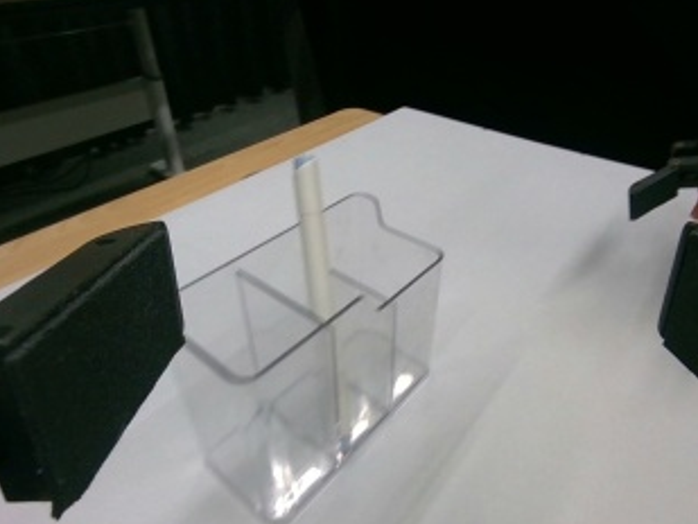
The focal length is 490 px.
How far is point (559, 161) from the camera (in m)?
0.557
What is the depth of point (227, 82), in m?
2.472
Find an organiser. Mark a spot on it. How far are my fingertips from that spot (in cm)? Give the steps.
Where the fingertips would meet: pixel (427, 268), depth: about 11.2 cm
Organiser: pixel (299, 378), depth: about 18.8 cm
Ahead = object depth - fingertip depth = 18.8 - 11.2 = 7.6 cm
Right of the fingertips: about -4.2 cm
Down from the fingertips: about 4.3 cm
Straight-line distance = sqrt(ahead^2 + right^2 + down^2) = sqrt(7.6^2 + (-4.2)^2 + 4.3^2) = 9.7 cm
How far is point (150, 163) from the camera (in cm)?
202.1
